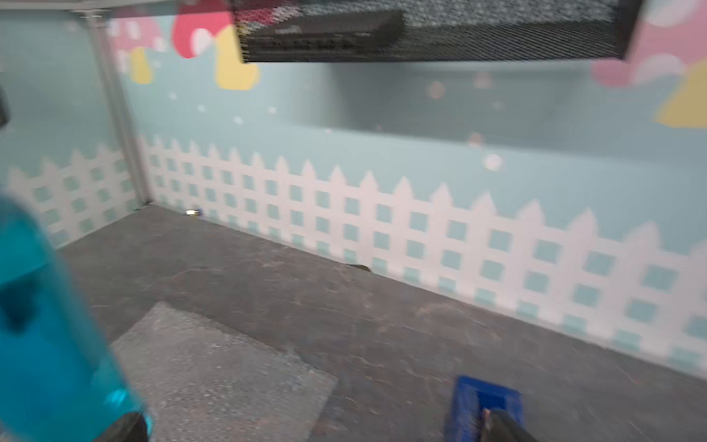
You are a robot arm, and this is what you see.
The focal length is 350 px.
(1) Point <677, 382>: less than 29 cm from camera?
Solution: Nope.
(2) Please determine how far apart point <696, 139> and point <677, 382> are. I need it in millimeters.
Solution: Approximately 263 mm.
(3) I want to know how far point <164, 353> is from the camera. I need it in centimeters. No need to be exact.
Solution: Approximately 44 cm.
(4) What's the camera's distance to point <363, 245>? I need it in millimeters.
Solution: Approximately 656 mm.
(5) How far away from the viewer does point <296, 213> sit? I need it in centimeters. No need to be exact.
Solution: Approximately 70 cm.
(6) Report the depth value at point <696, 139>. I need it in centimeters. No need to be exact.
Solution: Approximately 42 cm.
